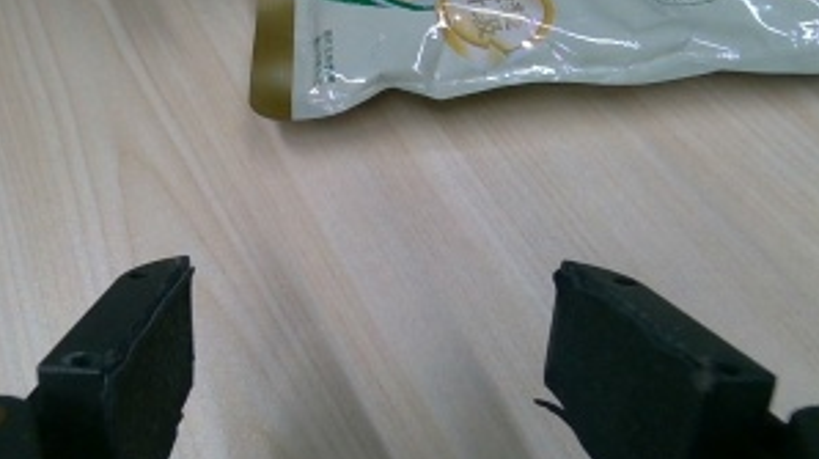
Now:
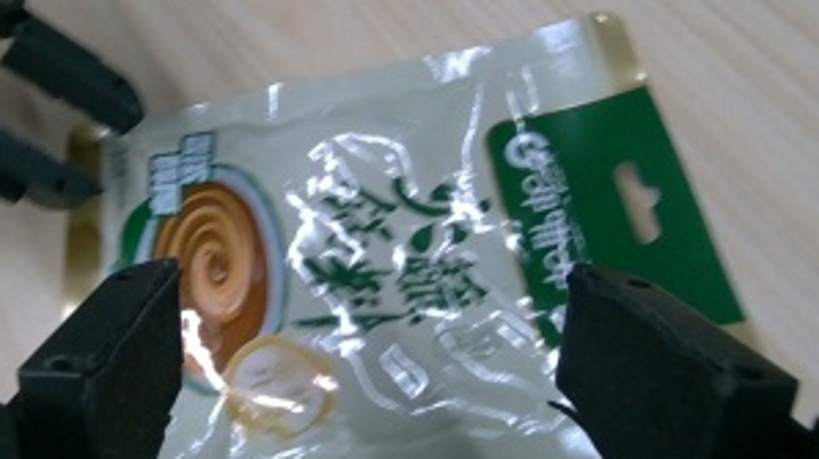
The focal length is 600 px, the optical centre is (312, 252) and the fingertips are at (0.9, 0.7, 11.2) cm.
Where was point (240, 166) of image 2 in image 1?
out of view
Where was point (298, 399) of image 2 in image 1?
[517, 13]
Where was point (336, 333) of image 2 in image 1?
out of view
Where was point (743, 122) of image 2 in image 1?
out of view
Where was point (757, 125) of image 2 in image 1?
out of view
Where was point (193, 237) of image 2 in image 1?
out of view
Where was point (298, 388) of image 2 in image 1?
[517, 5]
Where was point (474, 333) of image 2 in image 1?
out of view
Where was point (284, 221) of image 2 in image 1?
out of view
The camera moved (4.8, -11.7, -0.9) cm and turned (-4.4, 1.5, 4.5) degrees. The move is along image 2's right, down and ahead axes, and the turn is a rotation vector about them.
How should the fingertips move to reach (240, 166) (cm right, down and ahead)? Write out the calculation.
Same point in image 1: out of view, so can't triangulate
Depth by eye ~ 19.2 cm
Right of the camera = (x - centre x) * depth / focal length = (240 - 312) * 19.2 / 600 = -2.3 cm
Down from the camera = (y - centre y) * depth / focal length = (166 - 252) * 19.2 / 600 = -2.8 cm
Offset = (right, down, depth) - fingertips = (-2.3, -2.8, 19.2) - (0.9, 0.7, 11.2) = (-3.2, -3.5, 8.0) cm
Between the fingers? no
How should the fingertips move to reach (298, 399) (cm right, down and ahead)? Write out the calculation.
Same point in image 1: (517, 13)
Lens distortion: small
With the camera's turn undone = (517, 13) rotated by (4.4, -1.5, -4.5) degrees = (485, -55)
Shift in y = -55 - 399 = -454 px
Pixels from centre = -55 - 252 = -307 px
Depth = (focal length * move down - pixels from centre * move ahead) / shift = (600 * (-11.7) - (-307) * (-0.9)) / (-454) = (-7020 - 276.3) / (-454) = -7296.3 / (-454) = 16.1 cm
Right of the camera = (x - centre x) * depth / focal length = (298 - 312) * 16.1 / 600 = -0.4 cm
Down from the camera = (y - centre y) * depth / focal length = (399 - 252) * 16.1 / 600 = 3.9 cm
Offset = (right, down, depth) - fingertips = (-0.4, 3.9, 16.1) - (0.9, 0.7, 11.2) = (-1.3, 3.2, 4.9) cm
Between the fingers? no
